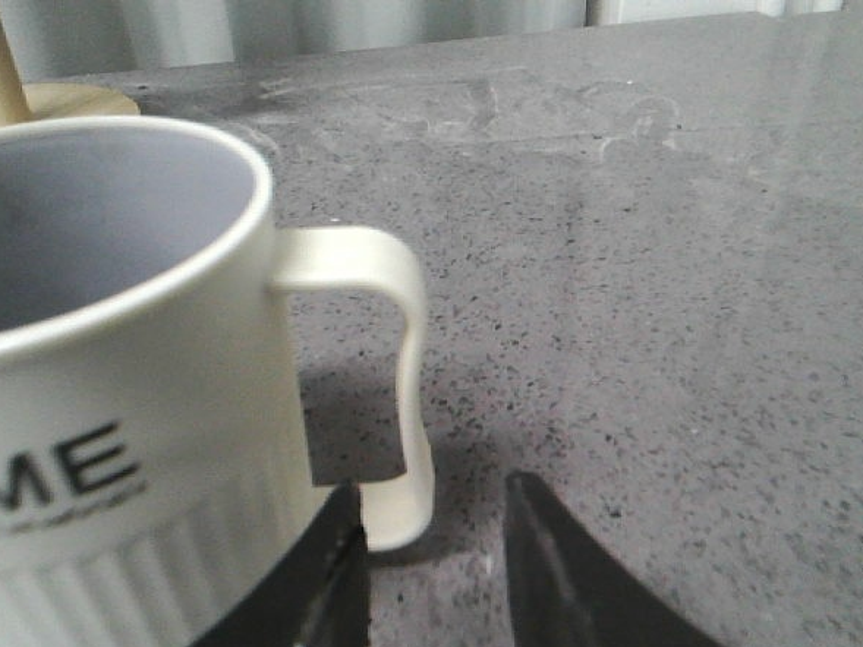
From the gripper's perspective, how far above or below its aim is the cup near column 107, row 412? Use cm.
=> up: 2.7 centimeters
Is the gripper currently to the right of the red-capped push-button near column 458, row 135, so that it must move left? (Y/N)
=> red-capped push-button not visible
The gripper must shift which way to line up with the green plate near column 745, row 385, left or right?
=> not visible
